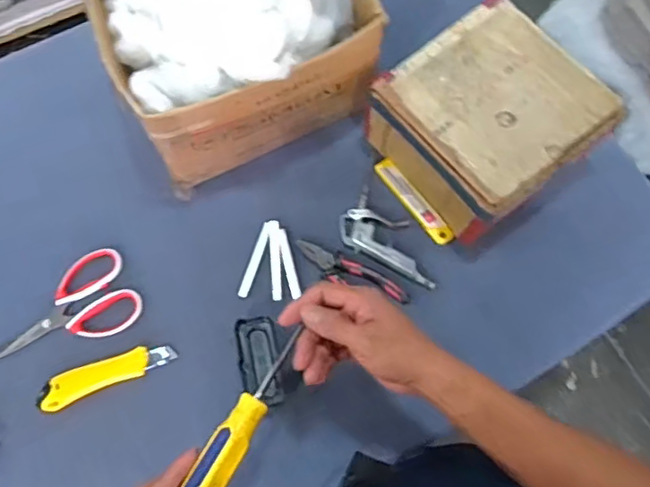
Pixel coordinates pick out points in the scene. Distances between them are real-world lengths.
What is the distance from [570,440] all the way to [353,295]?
0.20 m

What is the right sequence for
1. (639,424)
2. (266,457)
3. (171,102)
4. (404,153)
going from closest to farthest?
(171,102) < (266,457) < (404,153) < (639,424)

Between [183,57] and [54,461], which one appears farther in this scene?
[54,461]

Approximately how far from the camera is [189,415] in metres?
0.69

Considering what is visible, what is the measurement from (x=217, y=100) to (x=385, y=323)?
301 millimetres

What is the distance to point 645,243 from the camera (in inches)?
29.05

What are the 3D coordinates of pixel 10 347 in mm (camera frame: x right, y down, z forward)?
(-394, 128, 698)

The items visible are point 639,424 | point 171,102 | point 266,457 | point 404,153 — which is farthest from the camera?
point 639,424

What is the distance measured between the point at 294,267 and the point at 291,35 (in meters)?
0.29

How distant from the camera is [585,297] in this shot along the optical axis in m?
0.72

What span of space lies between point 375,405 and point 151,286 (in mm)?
314

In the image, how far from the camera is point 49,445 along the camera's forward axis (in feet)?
2.27

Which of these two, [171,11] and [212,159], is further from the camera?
[212,159]

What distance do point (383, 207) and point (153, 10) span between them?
37.8 centimetres

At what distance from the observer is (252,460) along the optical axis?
2.211ft

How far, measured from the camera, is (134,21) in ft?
2.05

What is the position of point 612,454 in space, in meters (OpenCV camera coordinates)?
(0.213, 0.155, 0.455)

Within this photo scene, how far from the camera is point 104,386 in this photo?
69.6cm

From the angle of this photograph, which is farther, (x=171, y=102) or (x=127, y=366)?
(x=127, y=366)

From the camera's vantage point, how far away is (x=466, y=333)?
716 mm

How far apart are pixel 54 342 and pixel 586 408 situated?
123.8 centimetres

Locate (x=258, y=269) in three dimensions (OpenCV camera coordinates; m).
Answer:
(-0.089, 0.032, 0.733)

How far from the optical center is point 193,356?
70.6 cm
